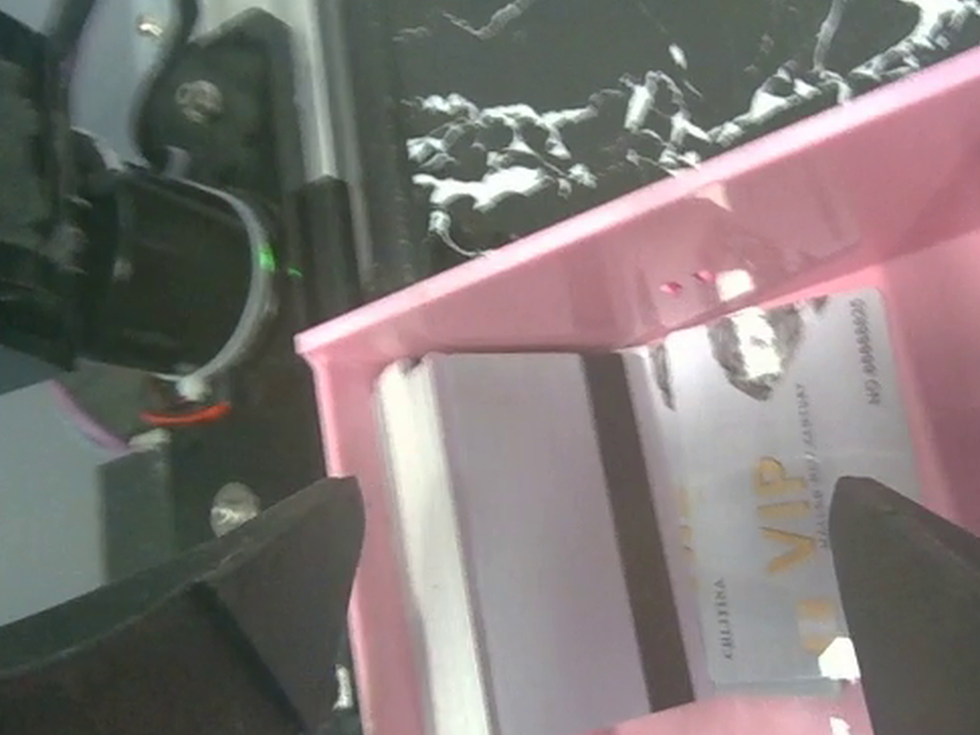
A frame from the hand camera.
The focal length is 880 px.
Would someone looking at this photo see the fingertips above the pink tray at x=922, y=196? No.
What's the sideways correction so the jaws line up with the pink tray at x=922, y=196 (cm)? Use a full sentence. Laterally, the pink tray at x=922, y=196 lies away from the gripper tips by 7.0 cm right.
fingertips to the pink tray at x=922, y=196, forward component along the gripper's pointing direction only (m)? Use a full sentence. Depth-wise, along the approach, the pink tray at x=922, y=196 lies in front of the fingers by 0.053 m.
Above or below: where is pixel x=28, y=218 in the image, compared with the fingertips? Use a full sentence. In the image, pixel x=28, y=218 is above the fingertips.
